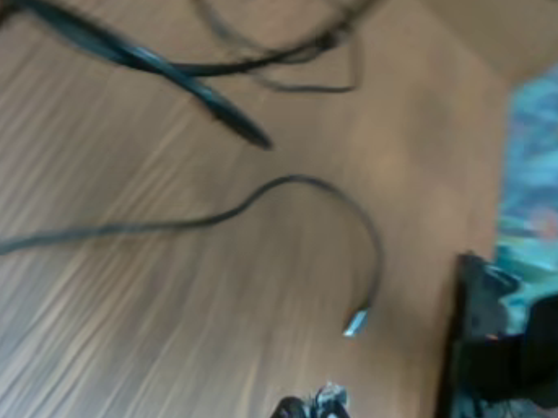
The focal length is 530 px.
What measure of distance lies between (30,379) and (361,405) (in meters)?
0.279

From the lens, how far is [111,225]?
42.3 cm

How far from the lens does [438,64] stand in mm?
787

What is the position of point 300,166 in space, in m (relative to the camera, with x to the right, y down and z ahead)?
(0.023, -0.043, 0.554)

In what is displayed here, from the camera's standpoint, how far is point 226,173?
1.650 feet

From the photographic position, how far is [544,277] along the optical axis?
1.257 m

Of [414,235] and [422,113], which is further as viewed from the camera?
[422,113]

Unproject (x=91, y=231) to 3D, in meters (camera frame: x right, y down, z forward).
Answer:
(-0.142, 0.018, 0.414)

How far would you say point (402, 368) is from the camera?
520 mm

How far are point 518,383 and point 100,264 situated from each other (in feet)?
1.236

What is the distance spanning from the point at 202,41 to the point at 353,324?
323mm

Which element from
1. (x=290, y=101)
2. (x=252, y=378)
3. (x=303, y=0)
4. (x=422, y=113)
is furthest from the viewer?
(x=422, y=113)

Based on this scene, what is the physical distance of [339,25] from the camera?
691mm

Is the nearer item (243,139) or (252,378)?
(252,378)

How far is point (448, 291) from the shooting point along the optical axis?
600 mm

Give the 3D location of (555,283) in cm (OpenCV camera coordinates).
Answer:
(69.2, 18.7, 126.3)

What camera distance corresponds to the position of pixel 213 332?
1.416ft

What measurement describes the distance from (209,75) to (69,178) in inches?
7.28

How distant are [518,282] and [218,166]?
1.312 feet

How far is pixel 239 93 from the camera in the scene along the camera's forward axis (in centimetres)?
55.0

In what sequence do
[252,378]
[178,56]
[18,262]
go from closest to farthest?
1. [18,262]
2. [252,378]
3. [178,56]

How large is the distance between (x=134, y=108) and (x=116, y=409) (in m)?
0.252
